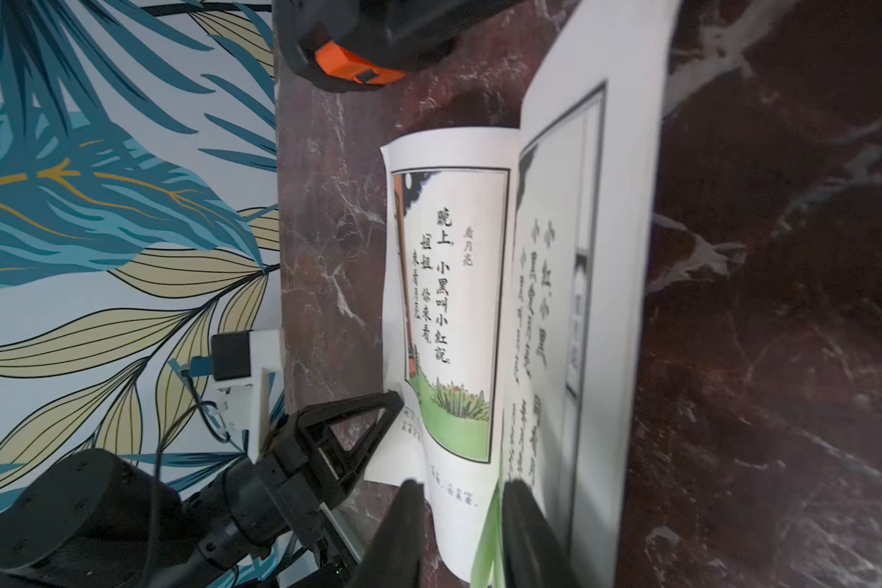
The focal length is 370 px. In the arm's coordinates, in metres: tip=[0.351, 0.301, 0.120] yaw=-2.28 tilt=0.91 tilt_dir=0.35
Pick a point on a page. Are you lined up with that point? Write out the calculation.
Page: pixel (450, 168)
Spot straight below the gripper: (641, 399)
Gap right in the picture ≈ -0.089 m
Gap up in the picture ≈ 0.103 m
Picture right, in the arm's axes = (cos(yaw), sin(yaw)) = (cos(-2.28), sin(-2.28)) = (-0.651, -0.759)
Picture up, in the arm's axes = (-sin(yaw), cos(yaw)) = (0.759, -0.651)
Move = gap right · picture right + gap up · picture up = -0.089 · (-0.651, -0.759) + 0.103 · (0.759, -0.651) = (0.136, 0.000) m
New position = tip + move = (0.351, 0.301) + (0.136, 0.000) = (0.487, 0.301) m
Length of the move = √(0.136² + 0.000²) = 0.136 m
Lined up (within 0.02 m)? 0.136 ≥ 0.02, so no
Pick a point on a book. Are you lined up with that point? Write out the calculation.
Book: pixel (475, 221)
Spot straight below the gripper: (641, 399)
Gap right in the picture ≈ -0.076 m
Gap up in the picture ≈ 0.077 m
Picture right, in the arm's axes = (cos(yaw), sin(yaw)) = (cos(-2.28), sin(-2.28)) = (-0.651, -0.759)
Picture up, in the arm's axes = (-sin(yaw), cos(yaw)) = (0.759, -0.651)
Move = gap right · picture right + gap up · picture up = -0.076 · (-0.651, -0.759) + 0.077 · (0.759, -0.651) = (0.108, 0.008) m
New position = tip + move = (0.351, 0.301) + (0.108, 0.008) = (0.459, 0.309) m
Length of the move = √(0.108² + 0.008²) = 0.108 m
Lined up (within 0.02 m)? 0.108 ≥ 0.02, so no
